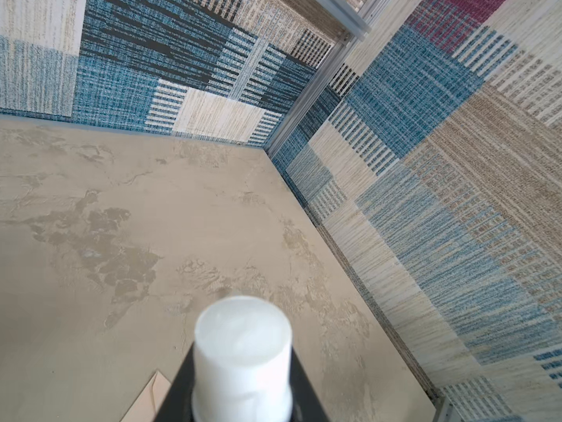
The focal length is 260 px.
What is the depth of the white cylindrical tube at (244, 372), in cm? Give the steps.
Physical size: about 2.1 cm
Endpoints: (194, 372), (288, 372)
Size in pixels = 288 - 194 = 94 px
Depth = focal length * physical size / size in pixels = 260 * 2.1 / 94 = 5.8 cm
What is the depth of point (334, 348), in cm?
48.6
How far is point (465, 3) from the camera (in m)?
0.512
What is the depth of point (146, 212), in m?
0.448
